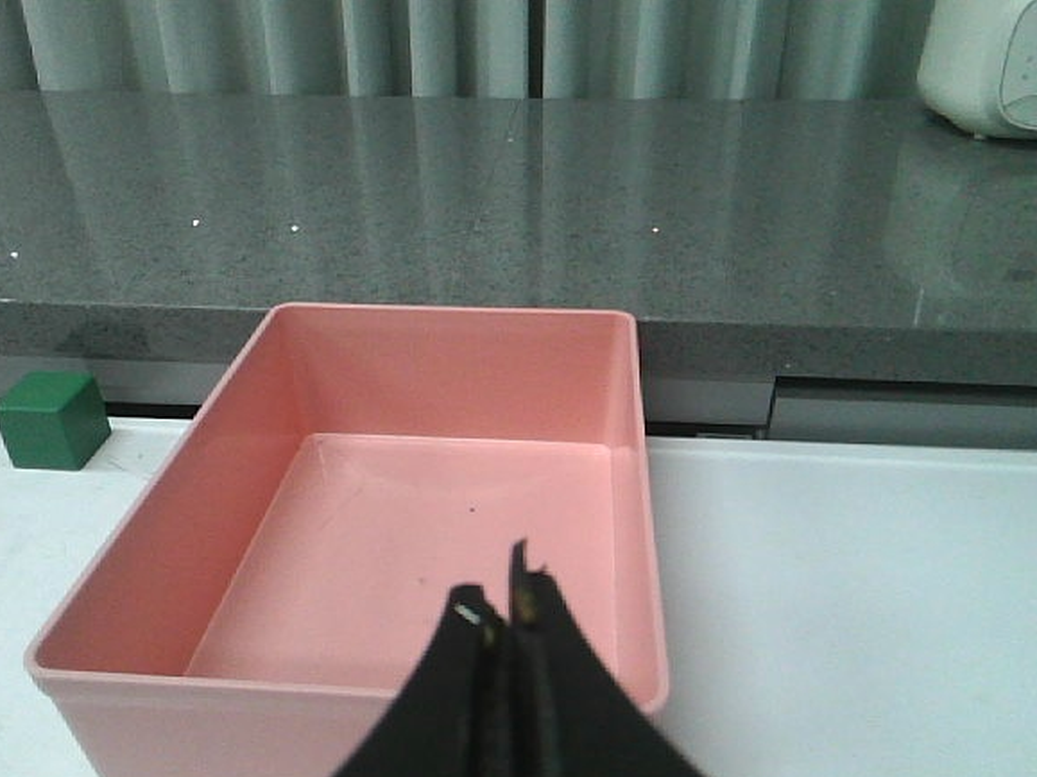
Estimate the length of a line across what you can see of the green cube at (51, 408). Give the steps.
Physical span ≈ 6.6 cm
Endpoints: (50, 467), (53, 372)
Span in pixels = sqrt((53 - 50)^2 + (467 - 372)^2) = 95 px
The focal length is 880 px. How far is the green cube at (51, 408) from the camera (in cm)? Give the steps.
Distance = focal length * physical span / span in pixels = 880 * 6.6 / 95 = 61.1 cm
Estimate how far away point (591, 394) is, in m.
0.592
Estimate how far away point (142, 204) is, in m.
0.787
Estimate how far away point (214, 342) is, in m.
0.618
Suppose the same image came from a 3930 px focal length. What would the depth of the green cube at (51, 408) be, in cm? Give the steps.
Distance = focal length * physical span / span in pixels = 3930 * 6.6 / 95 = 273.0 cm
